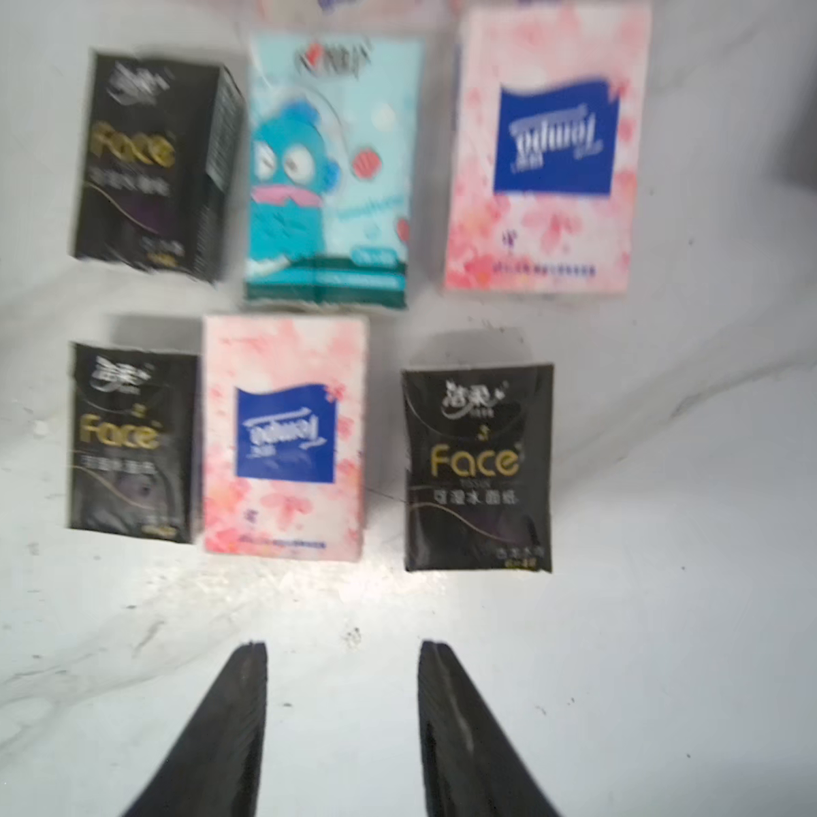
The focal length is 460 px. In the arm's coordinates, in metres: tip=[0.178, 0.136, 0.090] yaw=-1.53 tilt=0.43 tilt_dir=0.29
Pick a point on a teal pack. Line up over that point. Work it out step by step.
Teal pack: pixel (335, 86)
Going straight down, the gripper lands at: (371, 541)
Gap right in the image ~ -0.010 m
Gap up in the image ~ 0.135 m
Image right, in the arm's axes = (cos(yaw), sin(yaw)) = (cos(-1.53), sin(-1.53)) = (0.041, -0.999)
Image up, in the arm's axes = (-sin(yaw), cos(yaw)) = (0.999, 0.041)
Move = gap right * image right + gap up * image up = -0.010 * (0.041, -0.999) + 0.135 * (0.999, 0.041) = (0.134, 0.016) m
Goal = tip + move = (0.178, 0.136) + (0.134, 0.016) = (0.312, 0.152) m
Length of the move = sqrt(0.134**2 + 0.016**2) = 0.135 m
Lined up already (within 0.02 m)? 0.135 >= 0.02, so no
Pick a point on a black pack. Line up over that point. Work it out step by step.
Black pack: pixel (476, 412)
Going straight down, the gripper lands at: (371, 541)
Gap right in the image ~ 0.034 m
Gap up in the image ~ 0.048 m
Image right, in the arm's axes = (cos(yaw), sin(yaw)) = (cos(-1.53), sin(-1.53)) = (0.041, -0.999)
Image up, in the arm's axes = (-sin(yaw), cos(yaw)) = (0.999, 0.041)
Move = gap right * image right + gap up * image up = 0.034 * (0.041, -0.999) + 0.048 * (0.999, 0.041) = (0.049, -0.032) m
Goal = tip + move = (0.178, 0.136) + (0.049, -0.032) = (0.227, 0.104) m
Length of the move = sqrt(0.049**2 + (-0.032)**2) = 0.059 m
Lined up already (within 0.02 m)? 0.059 >= 0.02, so no
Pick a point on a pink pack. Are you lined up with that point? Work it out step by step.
Pink pack: pixel (553, 63)
Going straight down, the gripper lands at: (371, 541)
Gap right in the image ~ 0.052 m
Gap up in the image ~ 0.138 m
Image right, in the arm's axes = (cos(yaw), sin(yaw)) = (cos(-1.53), sin(-1.53)) = (0.041, -0.999)
Image up, in the arm's axes = (-sin(yaw), cos(yaw)) = (0.999, 0.041)
Move = gap right * image right + gap up * image up = 0.052 * (0.041, -0.999) + 0.138 * (0.999, 0.041) = (0.140, -0.046) m
Goal = tip + move = (0.178, 0.136) + (0.140, -0.046) = (0.318, 0.090) m
Length of the move = sqrt(0.140**2 + (-0.046)**2) = 0.147 m
Lined up (within 0.02 m)? 0.147 >= 0.02, so no
